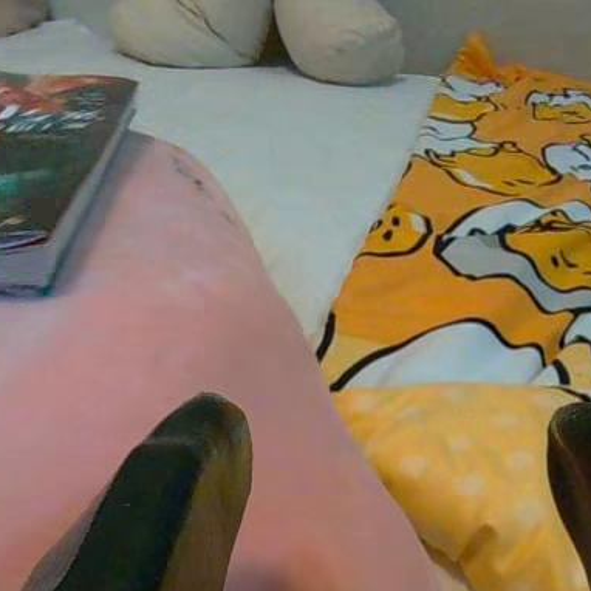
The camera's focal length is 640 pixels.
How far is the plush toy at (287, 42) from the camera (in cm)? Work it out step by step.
Actual span: about 45.2 cm
Opposite edges: (116, 42), (401, 42)
Apparent span = 401 - 116 = 285 px
Distance from the camera = focal length * actual span / apparent span = 640 * 45.2 / 285 = 101.5 cm
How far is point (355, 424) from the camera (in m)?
0.287
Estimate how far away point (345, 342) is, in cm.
38.0
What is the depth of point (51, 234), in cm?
21.2
